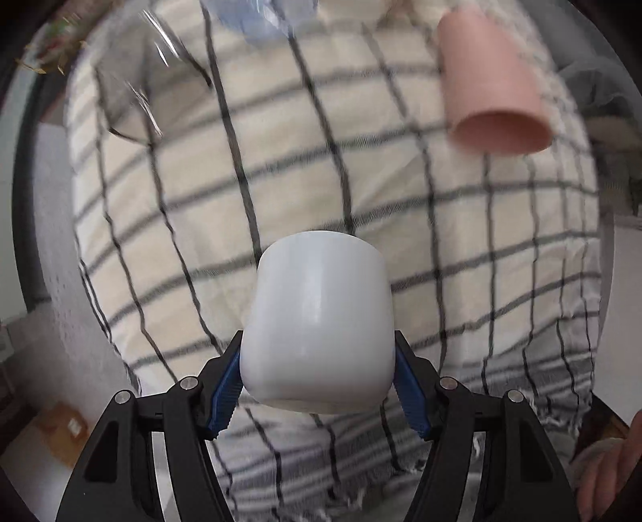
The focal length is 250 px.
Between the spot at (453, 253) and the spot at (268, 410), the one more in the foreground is the spot at (453, 253).
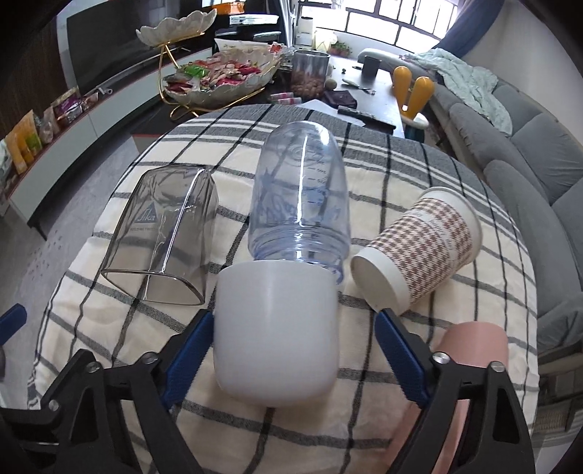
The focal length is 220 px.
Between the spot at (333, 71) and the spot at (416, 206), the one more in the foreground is the spot at (416, 206).
